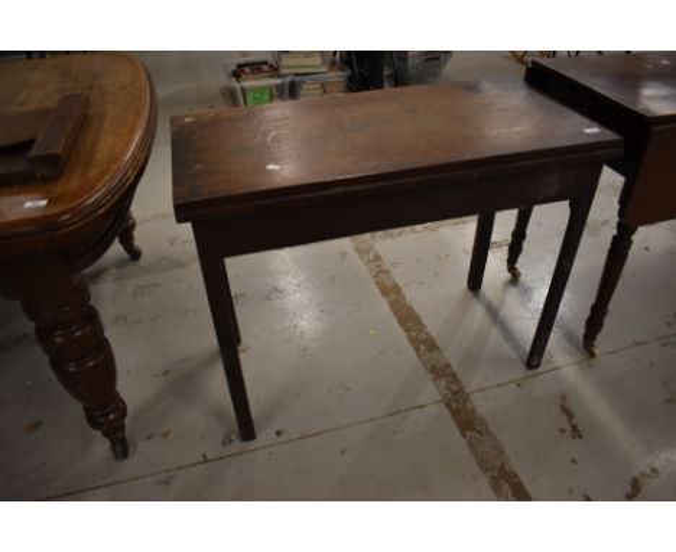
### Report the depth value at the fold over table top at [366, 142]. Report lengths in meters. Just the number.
1.373

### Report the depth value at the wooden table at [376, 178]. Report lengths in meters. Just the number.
1.256

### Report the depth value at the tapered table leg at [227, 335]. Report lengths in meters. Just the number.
1.399

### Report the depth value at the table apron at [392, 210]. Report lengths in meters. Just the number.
1.329

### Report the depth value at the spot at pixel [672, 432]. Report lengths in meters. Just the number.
1.655

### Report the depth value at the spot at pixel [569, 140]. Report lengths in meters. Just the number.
1.354

